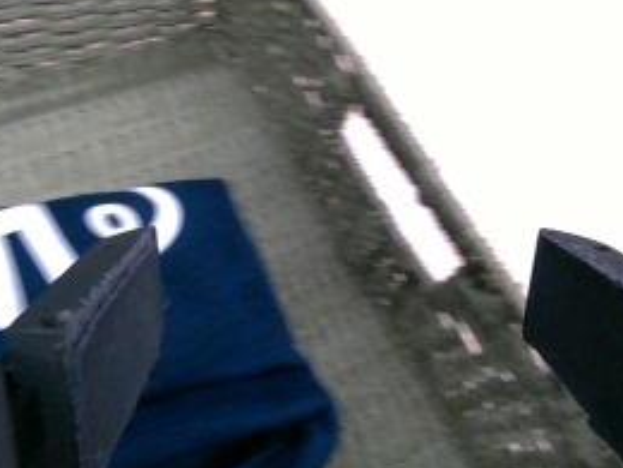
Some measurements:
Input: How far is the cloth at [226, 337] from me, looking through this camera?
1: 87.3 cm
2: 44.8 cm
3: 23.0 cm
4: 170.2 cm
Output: 3
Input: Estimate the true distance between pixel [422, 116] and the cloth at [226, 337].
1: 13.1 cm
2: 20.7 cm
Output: 2
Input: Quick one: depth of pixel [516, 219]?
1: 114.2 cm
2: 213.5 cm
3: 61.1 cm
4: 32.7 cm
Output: 4
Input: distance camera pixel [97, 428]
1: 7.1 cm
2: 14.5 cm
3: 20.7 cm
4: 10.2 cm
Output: 1
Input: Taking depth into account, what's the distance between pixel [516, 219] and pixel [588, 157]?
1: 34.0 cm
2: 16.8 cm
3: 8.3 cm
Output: 3
